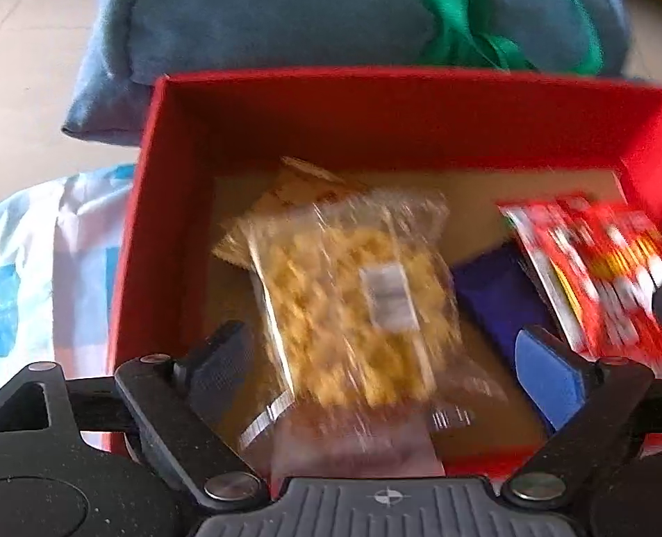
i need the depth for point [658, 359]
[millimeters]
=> approximately 192 millimeters
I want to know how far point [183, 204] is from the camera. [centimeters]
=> approximately 24.3 centimeters
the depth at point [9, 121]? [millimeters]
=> approximately 629 millimeters
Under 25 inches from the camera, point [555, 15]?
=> yes
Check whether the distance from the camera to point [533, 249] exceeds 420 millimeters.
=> no
